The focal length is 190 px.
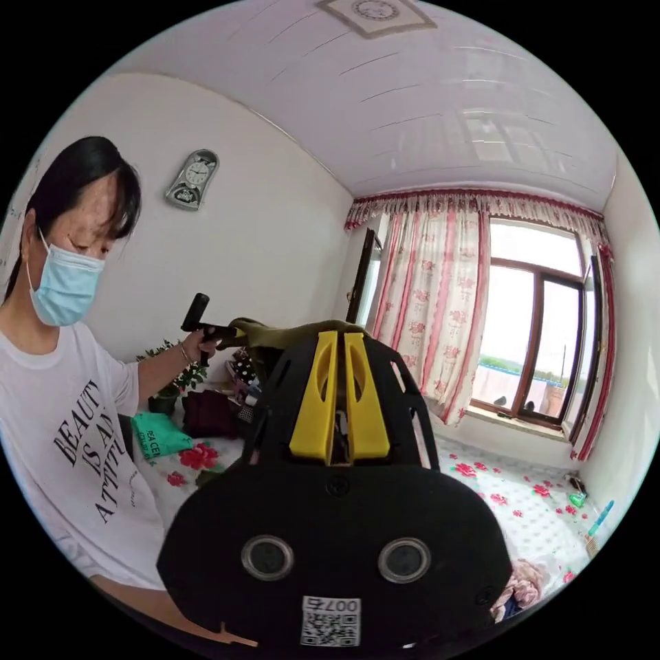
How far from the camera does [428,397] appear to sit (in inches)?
83.04

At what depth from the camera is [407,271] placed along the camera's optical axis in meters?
2.594

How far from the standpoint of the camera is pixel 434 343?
2.280 m

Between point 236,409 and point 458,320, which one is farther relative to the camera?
point 458,320

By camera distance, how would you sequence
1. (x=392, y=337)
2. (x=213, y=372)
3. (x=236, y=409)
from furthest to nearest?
(x=392, y=337)
(x=213, y=372)
(x=236, y=409)

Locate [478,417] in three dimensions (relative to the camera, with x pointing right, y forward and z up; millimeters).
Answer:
(1849, 1859, -1012)

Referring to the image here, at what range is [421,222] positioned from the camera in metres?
2.491

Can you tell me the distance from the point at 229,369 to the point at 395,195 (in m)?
3.683

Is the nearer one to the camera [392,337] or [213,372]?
[213,372]

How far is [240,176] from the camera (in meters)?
1.589

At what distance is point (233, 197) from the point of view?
163.6cm

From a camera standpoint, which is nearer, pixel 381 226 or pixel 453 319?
pixel 453 319

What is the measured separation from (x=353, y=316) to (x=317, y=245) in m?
1.269

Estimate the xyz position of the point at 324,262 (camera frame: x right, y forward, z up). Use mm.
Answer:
(-100, 2945, 1177)

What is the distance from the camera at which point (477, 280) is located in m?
2.017

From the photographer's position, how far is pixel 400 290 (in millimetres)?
2629

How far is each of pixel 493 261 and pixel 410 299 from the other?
1420mm

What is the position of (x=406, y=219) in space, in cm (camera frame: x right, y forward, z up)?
(122.0, 262.4, 186.2)

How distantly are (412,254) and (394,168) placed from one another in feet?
4.503

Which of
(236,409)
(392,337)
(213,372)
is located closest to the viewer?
(236,409)

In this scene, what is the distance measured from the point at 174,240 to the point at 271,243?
1155 millimetres

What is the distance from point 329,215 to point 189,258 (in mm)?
2216

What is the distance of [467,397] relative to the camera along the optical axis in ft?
6.302
